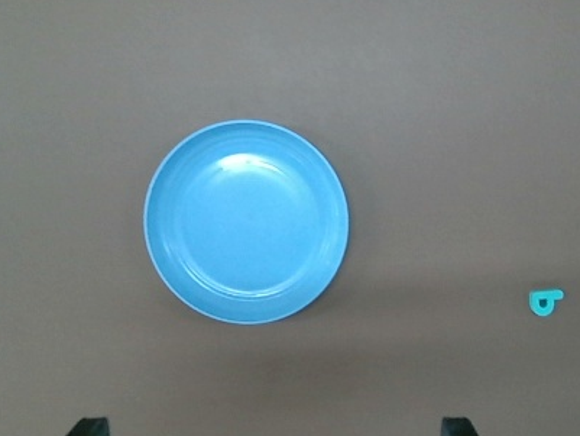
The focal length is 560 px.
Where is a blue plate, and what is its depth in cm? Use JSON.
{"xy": [245, 207], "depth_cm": 55.6}
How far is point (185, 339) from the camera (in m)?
0.576
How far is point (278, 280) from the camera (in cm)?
56.0
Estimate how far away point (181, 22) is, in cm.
54.2
